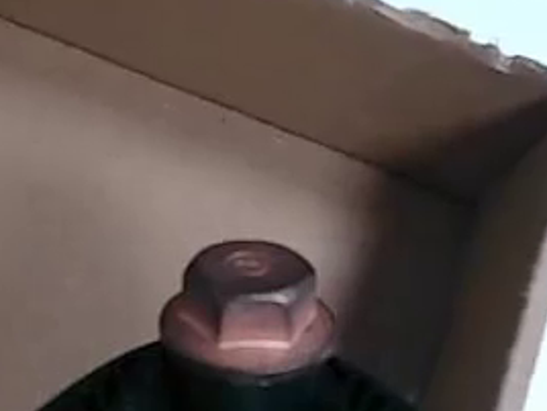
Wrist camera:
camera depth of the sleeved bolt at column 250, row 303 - 12 centimeters
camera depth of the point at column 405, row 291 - 20 centimeters
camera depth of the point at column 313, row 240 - 21 centimeters
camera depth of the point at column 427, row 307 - 20 centimeters
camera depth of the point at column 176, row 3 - 19 centimeters
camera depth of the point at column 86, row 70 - 22 centimeters
